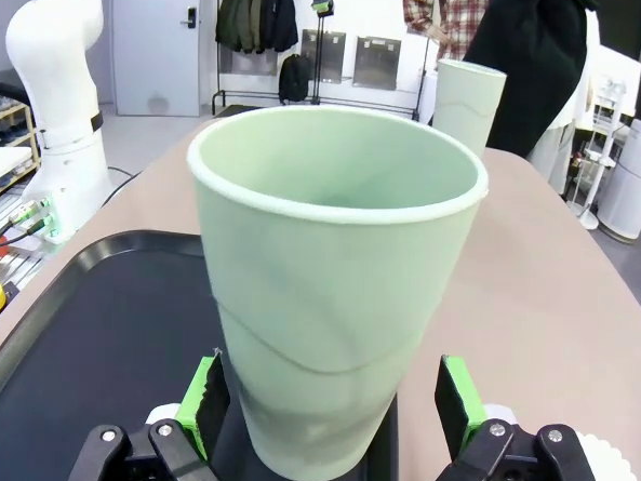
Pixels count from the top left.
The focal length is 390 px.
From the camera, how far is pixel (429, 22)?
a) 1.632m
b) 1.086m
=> a
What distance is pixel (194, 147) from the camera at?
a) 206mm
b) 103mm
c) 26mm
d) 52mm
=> b
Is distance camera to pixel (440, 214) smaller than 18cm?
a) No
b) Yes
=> b
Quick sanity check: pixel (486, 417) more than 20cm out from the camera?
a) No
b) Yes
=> a
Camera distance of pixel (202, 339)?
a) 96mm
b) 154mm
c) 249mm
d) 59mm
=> c
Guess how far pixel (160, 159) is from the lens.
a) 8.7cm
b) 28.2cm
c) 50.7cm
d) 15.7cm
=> c
